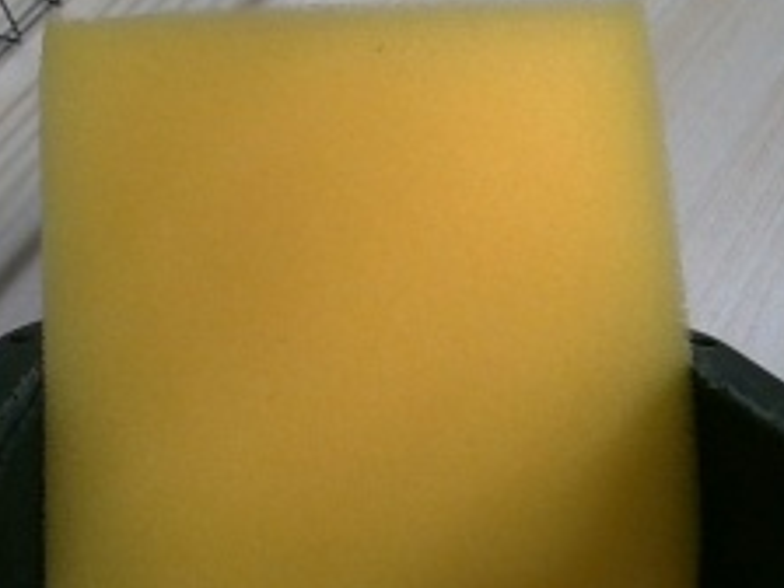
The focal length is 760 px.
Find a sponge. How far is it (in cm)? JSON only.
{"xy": [355, 365], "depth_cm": 7.6}
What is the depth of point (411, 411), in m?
0.076
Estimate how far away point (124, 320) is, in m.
0.076
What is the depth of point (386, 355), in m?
0.076
